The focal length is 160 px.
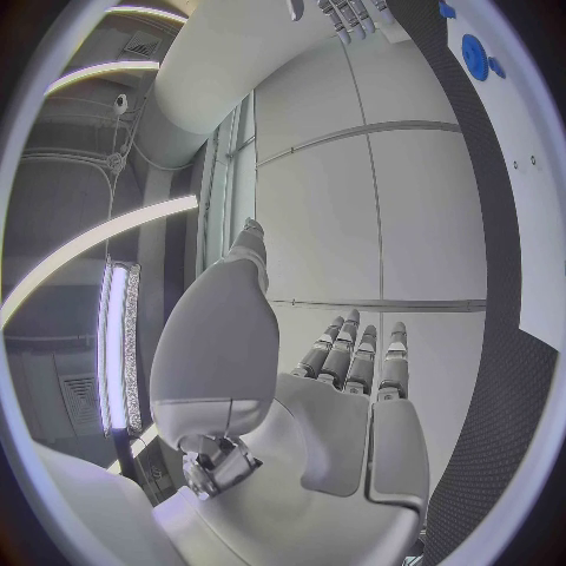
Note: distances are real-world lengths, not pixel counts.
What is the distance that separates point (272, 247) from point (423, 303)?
1031 mm

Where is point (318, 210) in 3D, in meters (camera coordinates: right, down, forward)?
(0.207, -0.395, 0.984)

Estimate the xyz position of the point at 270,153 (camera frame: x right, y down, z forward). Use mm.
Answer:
(-137, -897, 1178)

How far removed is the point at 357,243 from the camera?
33.84 inches

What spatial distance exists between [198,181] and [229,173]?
0.349 meters

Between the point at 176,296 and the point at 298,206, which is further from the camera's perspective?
the point at 176,296

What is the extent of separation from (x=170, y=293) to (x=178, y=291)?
0.301ft

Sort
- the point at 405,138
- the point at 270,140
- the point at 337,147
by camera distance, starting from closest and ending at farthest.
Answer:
the point at 405,138 → the point at 337,147 → the point at 270,140

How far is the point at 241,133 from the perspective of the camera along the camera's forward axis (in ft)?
4.846

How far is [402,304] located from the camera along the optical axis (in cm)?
72.7

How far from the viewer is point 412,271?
695 mm

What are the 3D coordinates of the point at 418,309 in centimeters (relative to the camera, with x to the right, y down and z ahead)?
(69.0, 9.6, 67.8)

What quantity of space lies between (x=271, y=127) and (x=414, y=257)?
1368 mm

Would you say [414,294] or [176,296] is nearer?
[414,294]

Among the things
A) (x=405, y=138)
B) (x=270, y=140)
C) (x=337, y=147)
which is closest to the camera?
(x=405, y=138)

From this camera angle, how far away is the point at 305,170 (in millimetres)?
1019

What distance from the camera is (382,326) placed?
0.775 m

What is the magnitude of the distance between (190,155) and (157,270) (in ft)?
3.573

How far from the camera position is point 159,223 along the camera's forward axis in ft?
4.467

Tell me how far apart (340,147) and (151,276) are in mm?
1930

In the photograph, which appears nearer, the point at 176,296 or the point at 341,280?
the point at 341,280

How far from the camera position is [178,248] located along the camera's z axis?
1.489 metres

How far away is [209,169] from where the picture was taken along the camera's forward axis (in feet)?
4.752
